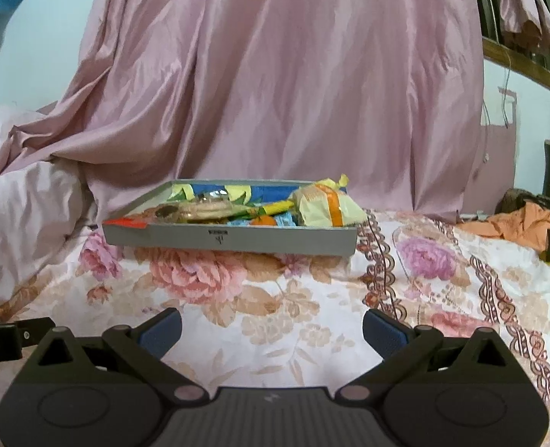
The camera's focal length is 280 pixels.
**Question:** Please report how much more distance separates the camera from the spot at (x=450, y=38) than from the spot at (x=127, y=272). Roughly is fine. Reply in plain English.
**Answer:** The difference in camera distance, the spot at (x=450, y=38) minus the spot at (x=127, y=272), is 12cm.

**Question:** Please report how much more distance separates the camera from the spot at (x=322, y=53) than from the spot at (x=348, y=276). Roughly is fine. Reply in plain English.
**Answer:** The difference in camera distance, the spot at (x=322, y=53) minus the spot at (x=348, y=276), is 20cm.

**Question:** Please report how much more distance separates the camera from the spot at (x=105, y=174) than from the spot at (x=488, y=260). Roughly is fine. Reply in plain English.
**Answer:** The difference in camera distance, the spot at (x=105, y=174) minus the spot at (x=488, y=260), is 9cm.

